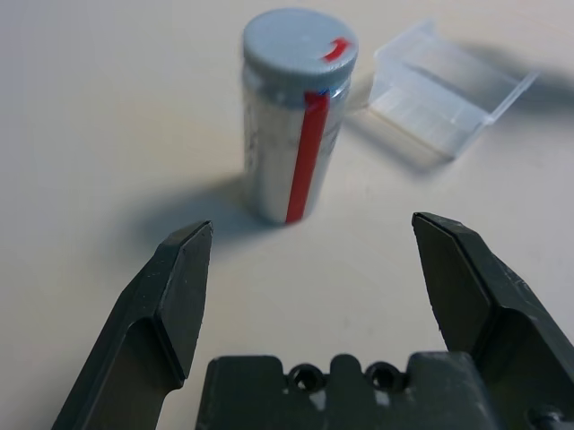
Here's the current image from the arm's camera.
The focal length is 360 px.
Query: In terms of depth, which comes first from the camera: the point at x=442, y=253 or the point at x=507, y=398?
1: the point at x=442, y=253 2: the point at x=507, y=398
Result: 2
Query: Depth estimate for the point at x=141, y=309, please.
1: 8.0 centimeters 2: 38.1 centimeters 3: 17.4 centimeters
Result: 1
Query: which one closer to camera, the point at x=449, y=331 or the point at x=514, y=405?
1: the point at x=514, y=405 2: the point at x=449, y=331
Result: 1
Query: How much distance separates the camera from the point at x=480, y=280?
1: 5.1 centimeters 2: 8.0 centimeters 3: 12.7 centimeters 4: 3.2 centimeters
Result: 2
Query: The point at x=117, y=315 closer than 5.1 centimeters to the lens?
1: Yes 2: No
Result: 2
